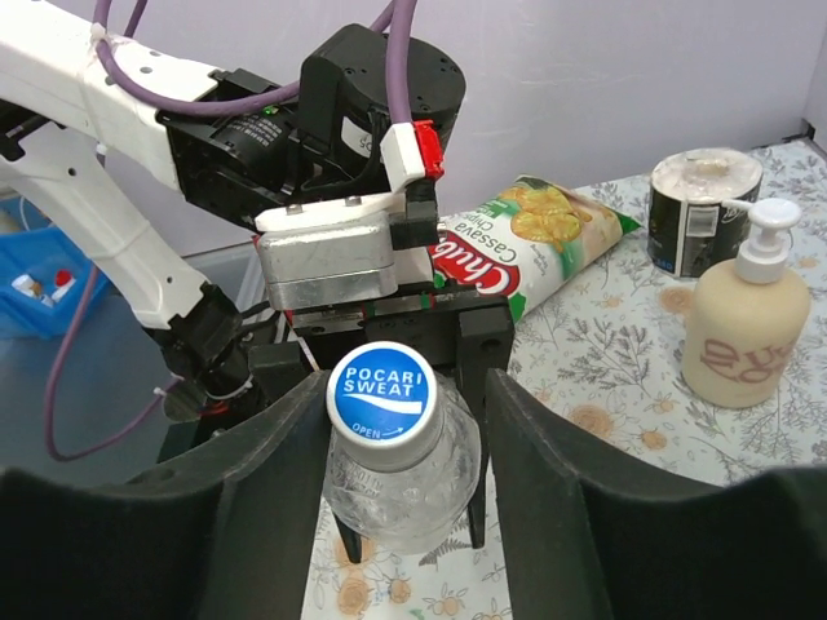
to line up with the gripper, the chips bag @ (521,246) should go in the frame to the left.
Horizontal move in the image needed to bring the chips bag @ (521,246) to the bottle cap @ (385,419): left.
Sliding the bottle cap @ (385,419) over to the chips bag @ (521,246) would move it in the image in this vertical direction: up.
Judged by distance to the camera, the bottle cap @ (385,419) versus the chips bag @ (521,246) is closer.
